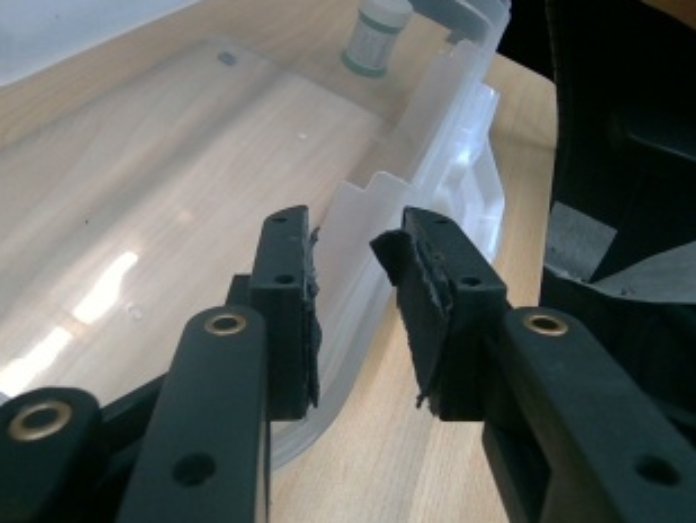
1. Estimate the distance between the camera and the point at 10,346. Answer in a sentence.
The picture puts the point at 10,346 at a depth of 16.8cm.
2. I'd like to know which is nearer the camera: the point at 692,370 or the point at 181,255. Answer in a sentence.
Looking at the point at 692,370 and the point at 181,255, what sits nearer the lens is the point at 181,255.
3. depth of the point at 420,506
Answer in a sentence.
From the viewpoint of this photo, the point at 420,506 is 18.5cm away.
